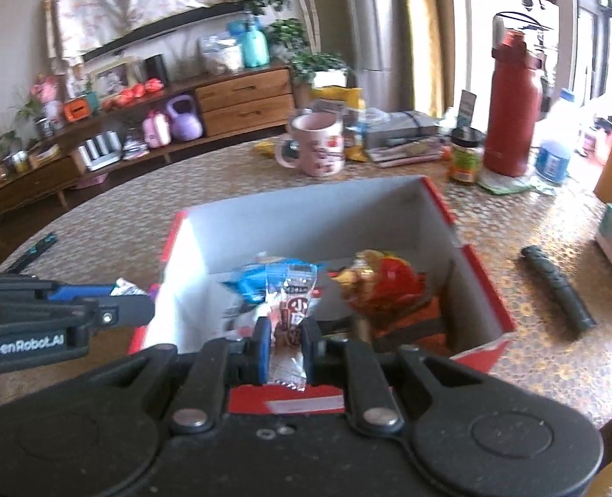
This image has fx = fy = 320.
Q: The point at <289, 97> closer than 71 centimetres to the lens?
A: No.
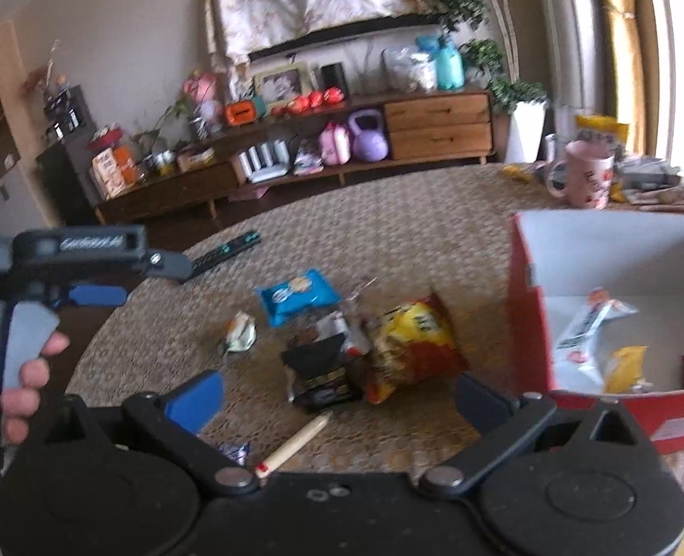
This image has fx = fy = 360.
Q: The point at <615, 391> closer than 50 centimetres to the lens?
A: Yes.
